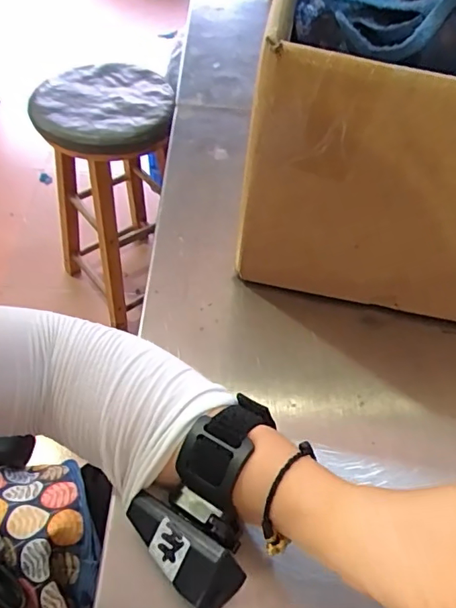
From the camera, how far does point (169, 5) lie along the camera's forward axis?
7.193ft

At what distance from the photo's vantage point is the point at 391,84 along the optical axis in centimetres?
26.2

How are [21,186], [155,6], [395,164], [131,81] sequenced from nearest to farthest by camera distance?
[395,164] → [131,81] → [21,186] → [155,6]

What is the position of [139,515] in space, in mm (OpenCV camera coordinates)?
(-49, 117, 273)

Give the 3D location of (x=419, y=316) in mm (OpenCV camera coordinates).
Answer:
(164, 11, 420)

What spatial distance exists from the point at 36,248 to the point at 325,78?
143.3 cm

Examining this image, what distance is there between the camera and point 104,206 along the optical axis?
108.6cm

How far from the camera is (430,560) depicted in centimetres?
19.1

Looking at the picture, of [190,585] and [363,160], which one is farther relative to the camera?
[363,160]

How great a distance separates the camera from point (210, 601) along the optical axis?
0.777 ft

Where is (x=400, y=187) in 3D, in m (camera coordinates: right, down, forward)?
(0.109, -0.074, 0.310)

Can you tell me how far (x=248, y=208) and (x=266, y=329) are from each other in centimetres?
10.4

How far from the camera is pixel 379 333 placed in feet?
1.39

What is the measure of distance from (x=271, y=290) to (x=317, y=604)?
0.929 feet

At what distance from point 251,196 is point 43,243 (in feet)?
4.37

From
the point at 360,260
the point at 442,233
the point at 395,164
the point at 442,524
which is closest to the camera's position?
the point at 442,524

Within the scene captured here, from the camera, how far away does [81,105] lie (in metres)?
0.93

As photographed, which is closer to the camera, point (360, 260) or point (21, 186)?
point (360, 260)

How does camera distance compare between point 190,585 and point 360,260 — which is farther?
point 360,260

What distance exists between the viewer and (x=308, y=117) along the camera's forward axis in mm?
284

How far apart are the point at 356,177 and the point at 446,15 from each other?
11.2cm

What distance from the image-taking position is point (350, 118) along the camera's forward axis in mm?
279

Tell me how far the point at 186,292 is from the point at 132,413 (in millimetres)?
149
